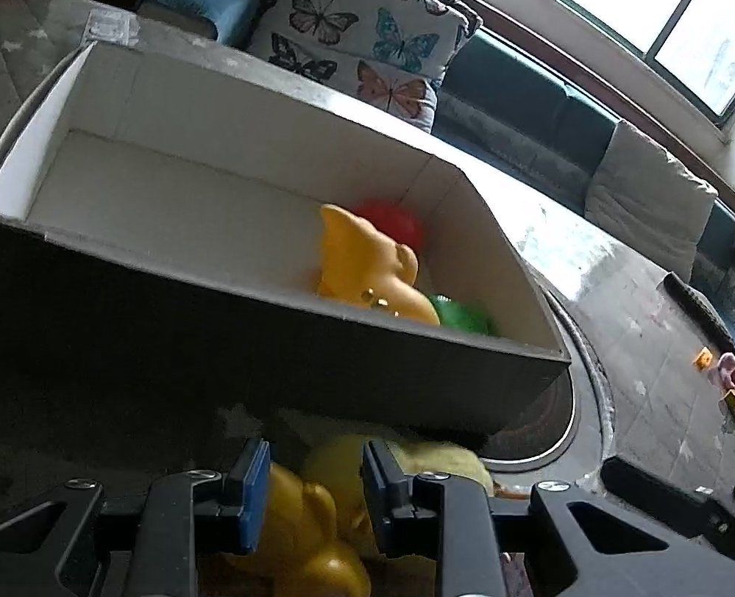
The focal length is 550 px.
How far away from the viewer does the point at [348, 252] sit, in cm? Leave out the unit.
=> 29.7
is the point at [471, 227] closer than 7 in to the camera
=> No.
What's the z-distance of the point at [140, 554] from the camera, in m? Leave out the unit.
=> 0.070
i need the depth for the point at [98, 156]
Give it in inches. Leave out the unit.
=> 11.8
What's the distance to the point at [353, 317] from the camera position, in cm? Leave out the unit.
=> 20.4
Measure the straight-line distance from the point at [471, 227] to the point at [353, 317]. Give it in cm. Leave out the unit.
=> 19.3
